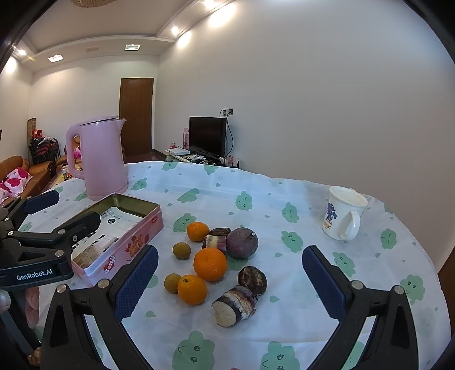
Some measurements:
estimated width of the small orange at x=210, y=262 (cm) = 4.5
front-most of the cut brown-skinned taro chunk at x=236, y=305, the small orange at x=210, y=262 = cut brown-skinned taro chunk
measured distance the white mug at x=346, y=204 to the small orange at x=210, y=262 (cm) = 27.5
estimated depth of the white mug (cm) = 29.0
